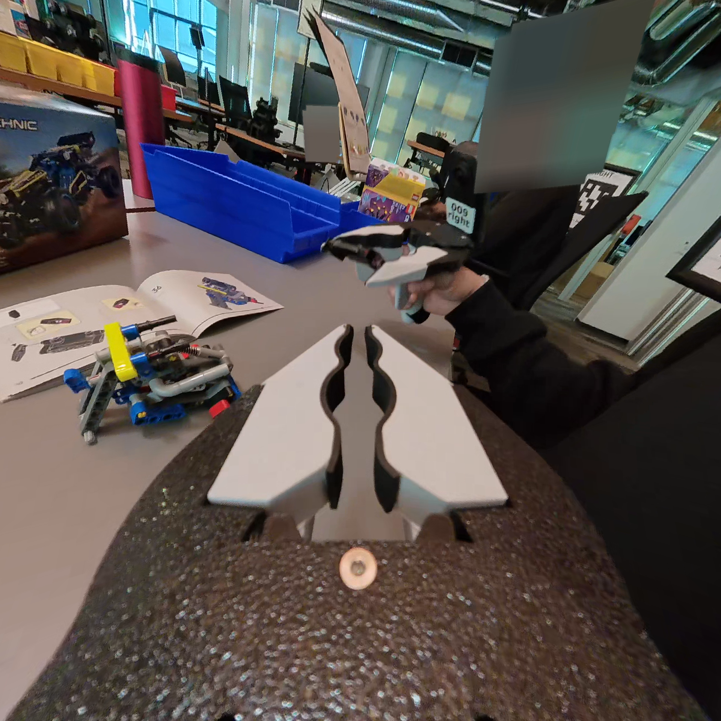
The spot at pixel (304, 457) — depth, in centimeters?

7.3cm.

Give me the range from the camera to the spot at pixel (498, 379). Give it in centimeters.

36.9cm.

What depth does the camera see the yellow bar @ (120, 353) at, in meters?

0.180m.

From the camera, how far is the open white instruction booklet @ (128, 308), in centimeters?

28.7cm.

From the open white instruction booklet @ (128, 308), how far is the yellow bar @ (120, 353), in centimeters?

13.9cm.

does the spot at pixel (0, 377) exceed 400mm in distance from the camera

No.

